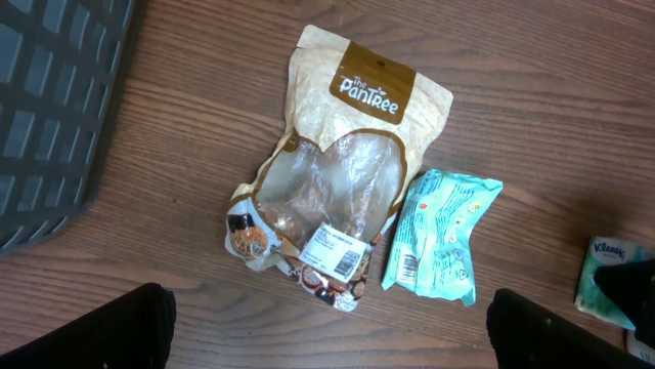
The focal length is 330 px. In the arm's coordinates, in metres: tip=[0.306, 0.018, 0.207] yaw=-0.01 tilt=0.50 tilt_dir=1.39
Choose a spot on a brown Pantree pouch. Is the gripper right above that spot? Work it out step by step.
Brown Pantree pouch: at (310, 215)
Spot straight below the gripper: (306, 234)
Offset right in the image ≈ 0.004 m
Offset up in the image ≈ 0.016 m
Image right, in the arm's axes = (cos(yaw), sin(yaw)) = (cos(-0.01), sin(-0.01)) = (1.000, -0.010)
Image up, in the arm's axes = (-sin(yaw), cos(yaw)) = (0.010, 1.000)
Move = offset right × image right + offset up × image up = 0.004 × (1.000, -0.010) + 0.016 × (0.010, 1.000) = (0.004, 0.016) m
Goal = tip + move = (0.306, 0.018) + (0.004, 0.016) = (0.310, 0.034) m
Length of the move = √(0.004² + 0.016²) = 0.016 m
Lined up (within 0.02 m)? 0.016 < 0.02, so yes
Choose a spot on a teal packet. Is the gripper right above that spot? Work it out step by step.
Teal packet: at (448, 200)
Spot straight below the gripper: (306, 234)
Offset right in the image ≈ 0.123 m
Offset up in the image ≈ 0.030 m
Image right, in the arm's axes = (cos(yaw), sin(yaw)) = (cos(-0.01), sin(-0.01)) = (1.000, -0.010)
Image up, in the arm's axes = (-sin(yaw), cos(yaw)) = (0.010, 1.000)
Move = offset right × image right + offset up × image up = 0.123 × (1.000, -0.010) + 0.030 × (0.010, 1.000) = (0.123, 0.029) m
Goal = tip + move = (0.306, 0.018) + (0.123, 0.029) = (0.429, 0.047) m
Length of the move = √(0.123² + 0.029²) = 0.126 m
Lined up (within 0.02 m)? 0.126 ≥ 0.02, so no
